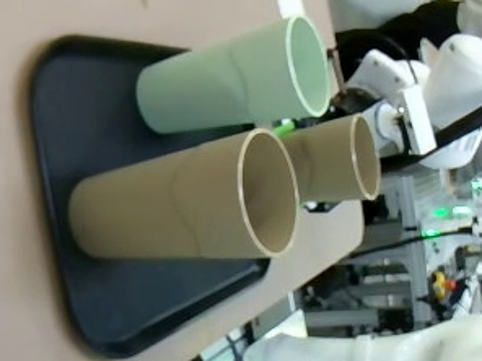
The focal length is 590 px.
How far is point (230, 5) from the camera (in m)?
0.690
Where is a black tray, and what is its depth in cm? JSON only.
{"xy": [127, 303], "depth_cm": 49.4}
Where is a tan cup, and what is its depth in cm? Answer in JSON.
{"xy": [214, 200], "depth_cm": 36.0}
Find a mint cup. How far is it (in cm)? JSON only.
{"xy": [264, 75], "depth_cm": 44.6}
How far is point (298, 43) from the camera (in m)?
0.493
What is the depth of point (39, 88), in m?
0.403
